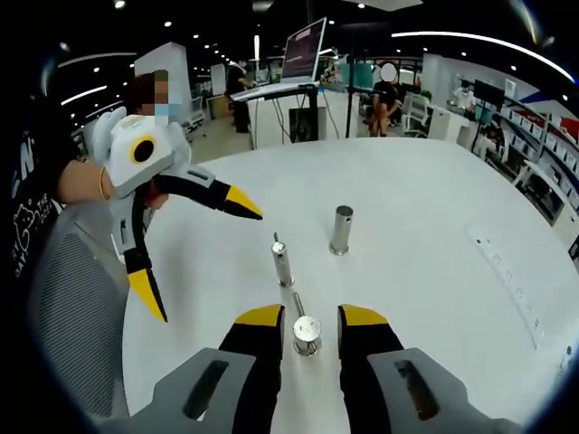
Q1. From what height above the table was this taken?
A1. Approx. 7.8 inches

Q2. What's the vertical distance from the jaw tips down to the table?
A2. Approx. 2.7 inches

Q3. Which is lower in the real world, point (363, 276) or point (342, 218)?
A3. Point (363, 276)

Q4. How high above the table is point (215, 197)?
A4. Approx. 3.6 inches

